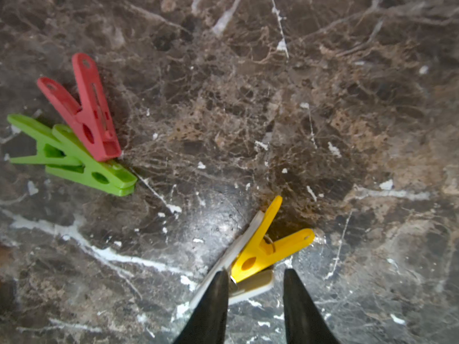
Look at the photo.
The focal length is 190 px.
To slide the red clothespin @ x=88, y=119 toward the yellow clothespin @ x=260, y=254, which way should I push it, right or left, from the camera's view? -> Right.
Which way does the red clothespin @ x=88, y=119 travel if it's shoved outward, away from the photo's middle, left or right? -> Left.
